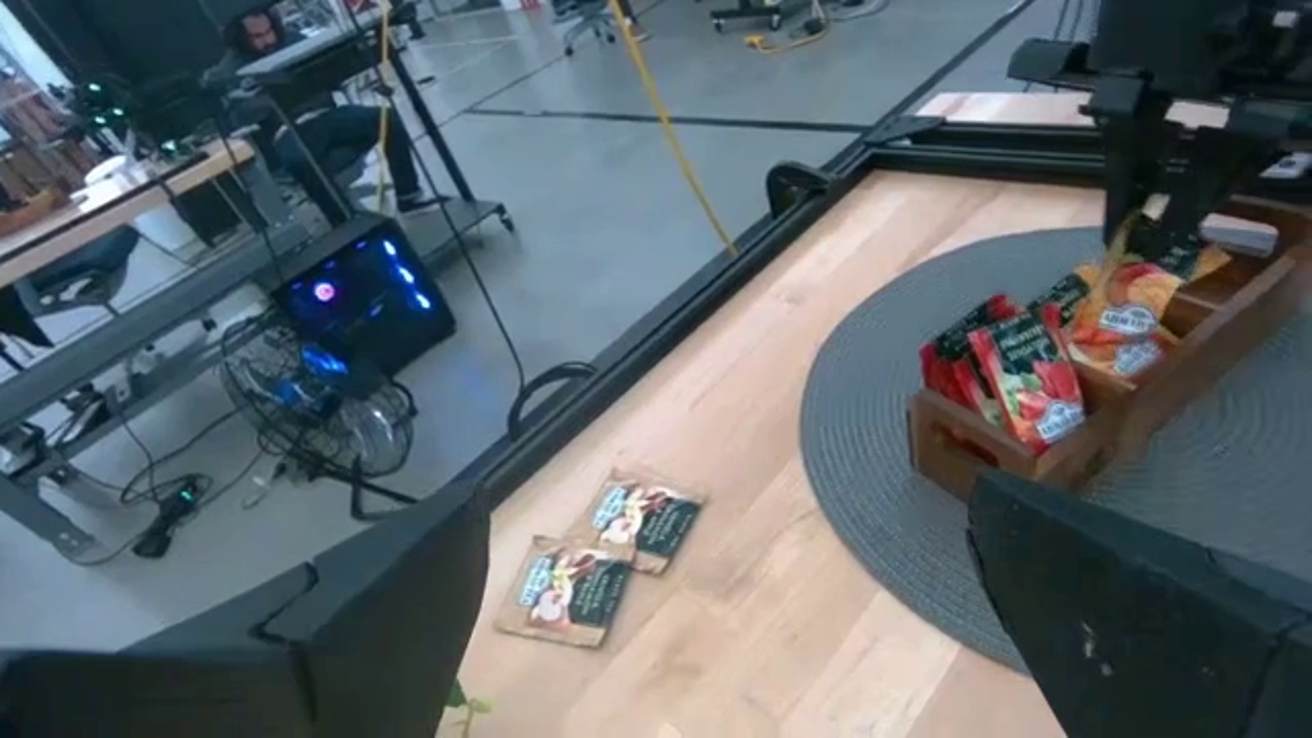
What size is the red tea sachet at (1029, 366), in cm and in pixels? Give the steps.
Actual span: about 6.4 cm
Edge pixels: (1012, 318), (1057, 439)
Apparent span = sqrt((1057 - 1012)^2 + (439 - 318)^2) = 129 px
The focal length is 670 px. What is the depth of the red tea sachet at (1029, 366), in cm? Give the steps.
Distance from the camera = focal length * actual span / apparent span = 670 * 6.4 / 129 = 33.2 cm
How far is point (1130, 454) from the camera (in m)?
0.35
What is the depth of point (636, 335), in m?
0.56
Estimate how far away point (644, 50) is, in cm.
467.4
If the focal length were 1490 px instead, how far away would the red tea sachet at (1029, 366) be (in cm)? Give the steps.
Distance from the camera = focal length * actual span / apparent span = 1490 * 6.4 / 129 = 73.9 cm
